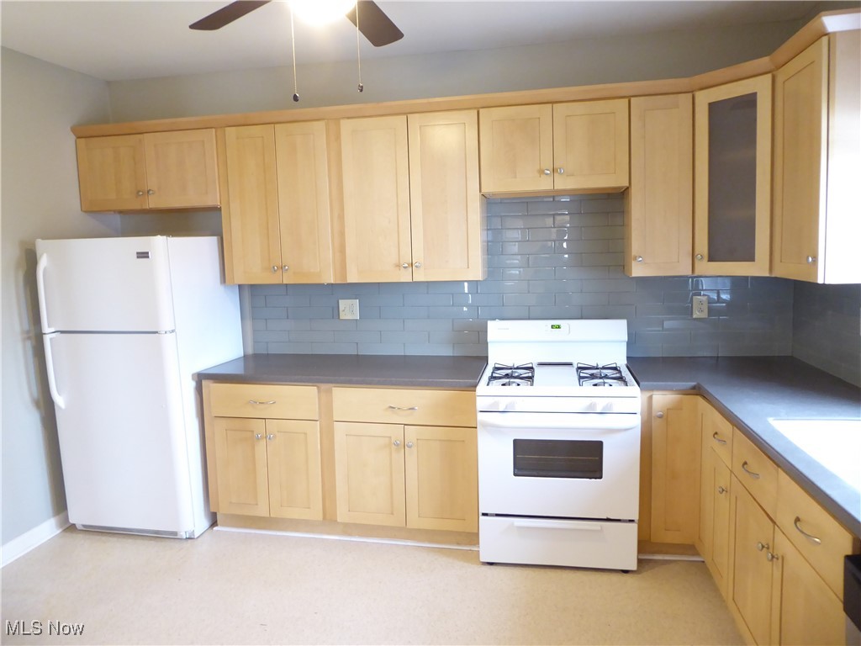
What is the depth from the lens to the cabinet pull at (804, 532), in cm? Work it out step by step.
Edge pixels: (794, 519), (819, 545)
True span across the line of sight ≈ 9.8 cm
Span in pixels = √((819 - 794)² + (545 - 519)²) = 36 px
Focal length ≈ 620 px
Depth = focal length · true span / span in pixels = 620 · 9.8 / 36 = 168.8 cm
